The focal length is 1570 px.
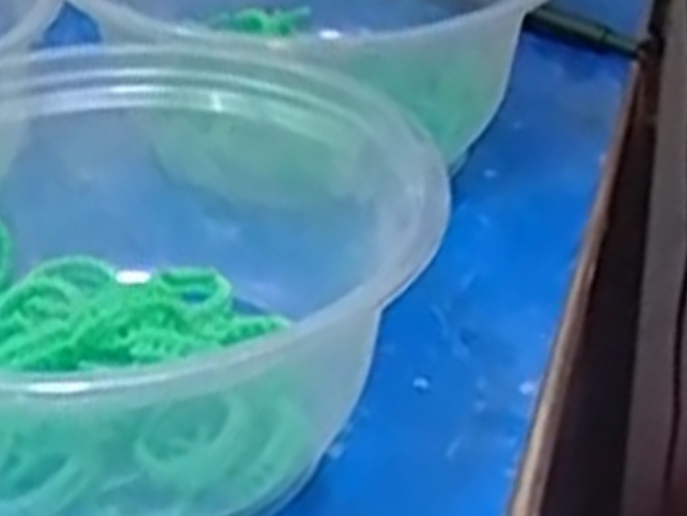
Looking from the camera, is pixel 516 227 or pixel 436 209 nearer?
pixel 436 209

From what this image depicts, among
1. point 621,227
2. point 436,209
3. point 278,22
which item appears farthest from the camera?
point 621,227

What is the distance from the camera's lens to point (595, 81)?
474 millimetres

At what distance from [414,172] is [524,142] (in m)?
0.140

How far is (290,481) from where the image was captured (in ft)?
1.019

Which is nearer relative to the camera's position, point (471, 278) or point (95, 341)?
point (95, 341)

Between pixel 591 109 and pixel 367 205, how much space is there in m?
0.150

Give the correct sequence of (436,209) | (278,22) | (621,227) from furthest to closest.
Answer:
1. (621,227)
2. (278,22)
3. (436,209)

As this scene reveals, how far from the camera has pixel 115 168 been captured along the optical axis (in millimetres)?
431

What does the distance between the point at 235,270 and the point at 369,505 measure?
0.106 meters

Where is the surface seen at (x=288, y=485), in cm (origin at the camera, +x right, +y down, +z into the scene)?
(-1.1, 4.5, 31.1)

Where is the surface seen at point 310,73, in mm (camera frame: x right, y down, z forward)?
(-8, -42, 353)

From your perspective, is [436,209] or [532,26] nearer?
[436,209]

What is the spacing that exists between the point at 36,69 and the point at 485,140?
0.147 meters

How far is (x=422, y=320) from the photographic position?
0.370m

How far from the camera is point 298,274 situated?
14.49 inches

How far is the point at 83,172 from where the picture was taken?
0.433 metres

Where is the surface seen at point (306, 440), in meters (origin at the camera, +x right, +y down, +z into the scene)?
(-0.007, 0.036, 0.313)

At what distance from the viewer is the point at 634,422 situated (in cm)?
95.7

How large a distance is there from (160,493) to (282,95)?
0.327 ft

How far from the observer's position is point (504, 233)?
1.334 feet

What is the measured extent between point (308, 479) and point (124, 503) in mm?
41

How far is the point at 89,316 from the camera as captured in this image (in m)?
0.320
